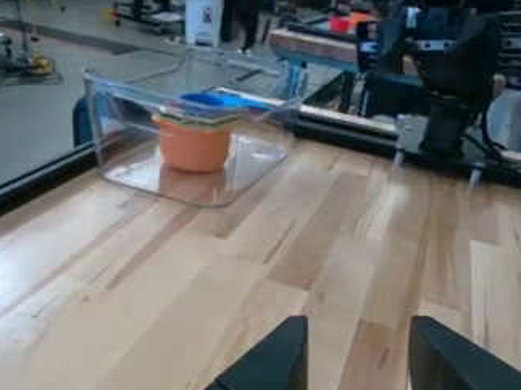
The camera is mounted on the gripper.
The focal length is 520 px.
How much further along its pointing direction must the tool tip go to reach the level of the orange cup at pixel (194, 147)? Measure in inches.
16.6 in

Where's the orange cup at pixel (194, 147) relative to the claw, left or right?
Left

